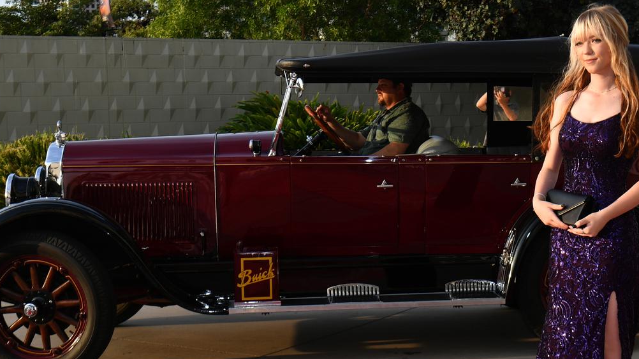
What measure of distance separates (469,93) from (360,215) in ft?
3.98

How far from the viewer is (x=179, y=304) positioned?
16.5 feet

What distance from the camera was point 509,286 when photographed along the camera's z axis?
5.05m

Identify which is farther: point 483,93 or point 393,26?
point 393,26

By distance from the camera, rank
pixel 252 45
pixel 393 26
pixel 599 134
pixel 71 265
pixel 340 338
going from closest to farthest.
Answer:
pixel 599 134
pixel 71 265
pixel 340 338
pixel 252 45
pixel 393 26

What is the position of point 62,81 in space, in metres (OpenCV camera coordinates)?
(-3.69, -1.41, 12.73)

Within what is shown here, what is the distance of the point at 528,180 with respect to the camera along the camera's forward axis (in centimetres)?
526

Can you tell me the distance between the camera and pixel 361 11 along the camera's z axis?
27272 millimetres

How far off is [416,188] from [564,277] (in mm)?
1938

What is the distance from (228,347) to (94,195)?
1.29 meters

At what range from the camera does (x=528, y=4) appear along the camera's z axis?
14.0 metres

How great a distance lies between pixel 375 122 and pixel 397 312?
1.58 meters

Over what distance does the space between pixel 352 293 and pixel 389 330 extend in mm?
1052

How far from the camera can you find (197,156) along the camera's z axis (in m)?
5.24

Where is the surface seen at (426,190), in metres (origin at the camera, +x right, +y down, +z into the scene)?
(0.64, 0.06, 5.23)

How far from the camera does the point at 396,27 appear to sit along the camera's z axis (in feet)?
89.9

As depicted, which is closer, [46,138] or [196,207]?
[196,207]

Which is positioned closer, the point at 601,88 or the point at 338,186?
the point at 601,88

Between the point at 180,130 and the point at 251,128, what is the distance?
3.17 m

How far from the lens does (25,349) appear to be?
4.92 metres

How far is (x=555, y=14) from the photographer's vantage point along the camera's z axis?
561 inches

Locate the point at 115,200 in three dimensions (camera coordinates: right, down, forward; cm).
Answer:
(-122, 13, 529)

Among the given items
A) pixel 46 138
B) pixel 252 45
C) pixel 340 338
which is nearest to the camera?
pixel 340 338
